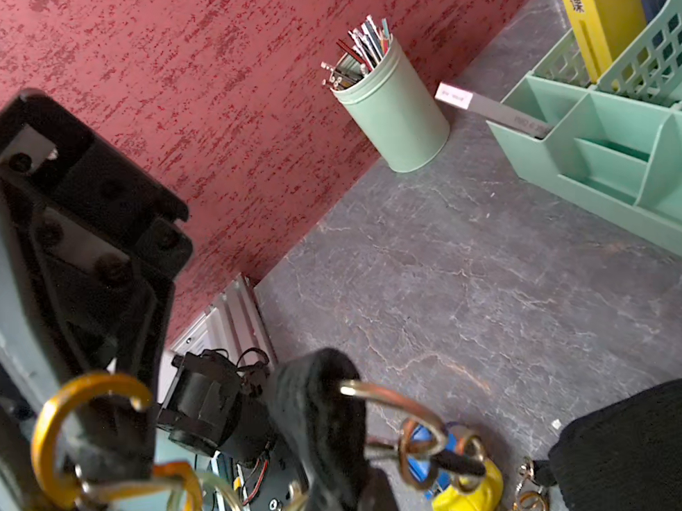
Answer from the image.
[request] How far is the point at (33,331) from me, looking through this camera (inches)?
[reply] 4 in
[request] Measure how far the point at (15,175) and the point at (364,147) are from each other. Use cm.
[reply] 70 cm
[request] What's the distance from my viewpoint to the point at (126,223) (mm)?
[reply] 158 mm
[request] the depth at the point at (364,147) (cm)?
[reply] 80 cm
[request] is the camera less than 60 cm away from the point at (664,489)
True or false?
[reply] true
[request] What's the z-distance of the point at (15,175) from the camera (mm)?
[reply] 131 mm
